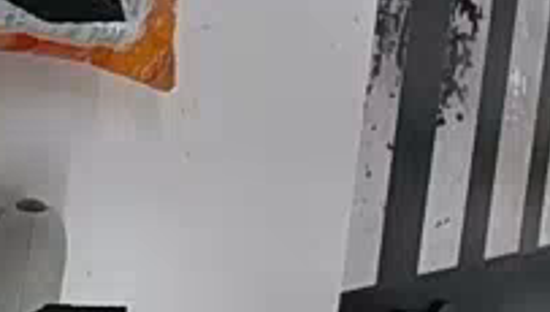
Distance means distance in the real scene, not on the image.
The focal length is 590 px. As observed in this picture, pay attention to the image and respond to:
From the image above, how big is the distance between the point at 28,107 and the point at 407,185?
6.578 feet

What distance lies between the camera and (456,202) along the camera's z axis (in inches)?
101.53

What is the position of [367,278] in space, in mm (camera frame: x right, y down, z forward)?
(332, 436, 2081)

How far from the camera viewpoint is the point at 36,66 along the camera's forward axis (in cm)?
33.5

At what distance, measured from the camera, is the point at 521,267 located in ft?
11.273

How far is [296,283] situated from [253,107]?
0.170 metres

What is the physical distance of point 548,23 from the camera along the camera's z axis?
3.297 m

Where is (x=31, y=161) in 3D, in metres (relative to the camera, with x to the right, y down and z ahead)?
(-0.134, 0.003, 0.339)

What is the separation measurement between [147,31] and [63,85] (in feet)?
0.207

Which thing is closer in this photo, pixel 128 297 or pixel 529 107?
pixel 128 297

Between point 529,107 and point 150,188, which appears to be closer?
point 150,188

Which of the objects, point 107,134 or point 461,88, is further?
point 461,88

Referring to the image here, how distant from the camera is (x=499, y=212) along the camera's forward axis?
302.4 cm

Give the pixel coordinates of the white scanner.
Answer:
(28, 267)

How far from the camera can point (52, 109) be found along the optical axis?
0.344 meters

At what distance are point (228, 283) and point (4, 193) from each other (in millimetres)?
192

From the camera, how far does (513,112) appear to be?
9.906 ft

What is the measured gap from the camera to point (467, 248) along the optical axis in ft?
9.038
